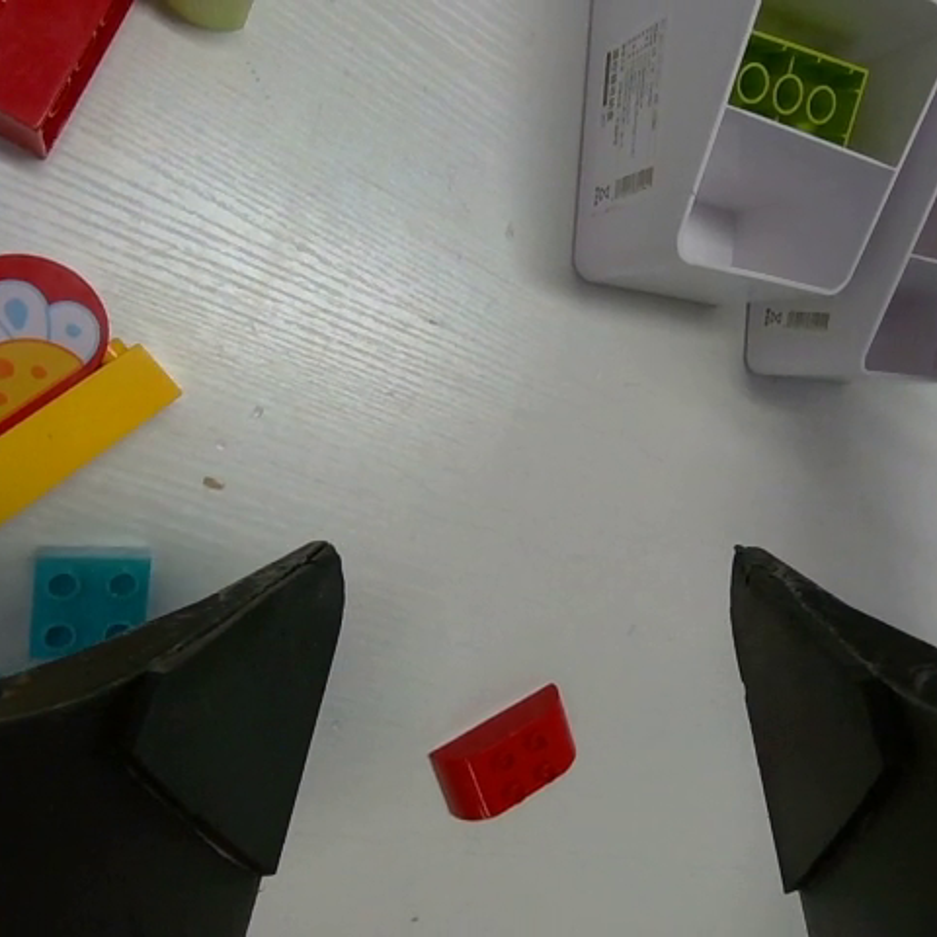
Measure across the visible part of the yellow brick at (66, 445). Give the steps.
Real span ≈ 1.8 cm
Opposite edges: (41, 411), (82, 465)
Apparent span = sqrt((82 - 41)^2 + (465 - 411)^2) = 68 px
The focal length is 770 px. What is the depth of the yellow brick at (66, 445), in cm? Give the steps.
Depth = focal length * real span / apparent span = 770 * 1.8 / 68 = 20.4 cm
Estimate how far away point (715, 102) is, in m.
0.254
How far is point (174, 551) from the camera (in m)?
0.264
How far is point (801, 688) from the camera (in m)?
0.107
